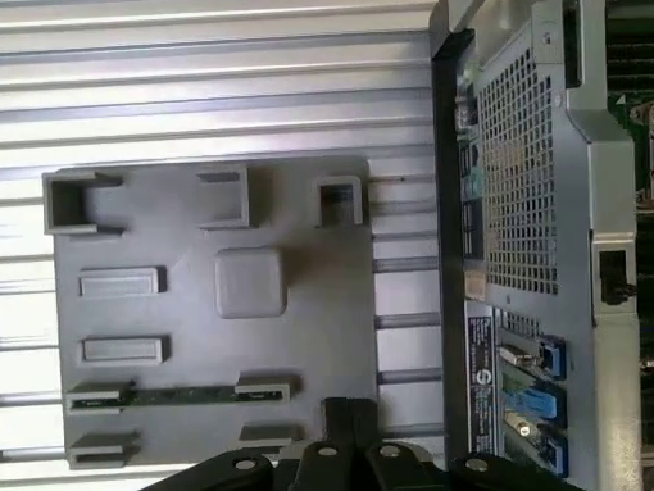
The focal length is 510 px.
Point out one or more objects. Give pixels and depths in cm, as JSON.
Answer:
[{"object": "grey tray", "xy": [323, 318], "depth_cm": 34.8}, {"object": "small grey clip", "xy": [99, 395], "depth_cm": 31.5}]

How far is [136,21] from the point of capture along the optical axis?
1.154ft

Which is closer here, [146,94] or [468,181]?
[468,181]

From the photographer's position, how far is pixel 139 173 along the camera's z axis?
343mm

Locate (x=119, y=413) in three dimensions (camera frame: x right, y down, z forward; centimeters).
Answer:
(-14.3, 11.6, 33.9)

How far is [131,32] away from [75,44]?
0.134 ft

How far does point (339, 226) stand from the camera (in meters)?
0.343

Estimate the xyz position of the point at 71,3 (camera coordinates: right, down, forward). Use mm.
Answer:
(-180, -171, 350)

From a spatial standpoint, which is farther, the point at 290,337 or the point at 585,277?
the point at 290,337

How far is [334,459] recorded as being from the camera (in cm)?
10.4

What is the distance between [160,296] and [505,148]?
23.5 cm

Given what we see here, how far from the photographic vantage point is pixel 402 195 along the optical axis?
0.356 m

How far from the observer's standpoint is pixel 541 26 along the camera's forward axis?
0.665 feet

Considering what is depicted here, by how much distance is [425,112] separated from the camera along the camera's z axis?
0.356m

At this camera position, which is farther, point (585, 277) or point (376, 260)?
point (376, 260)

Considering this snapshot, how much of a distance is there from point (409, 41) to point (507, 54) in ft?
0.379

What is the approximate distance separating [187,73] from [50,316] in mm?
196

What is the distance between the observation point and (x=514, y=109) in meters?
0.250
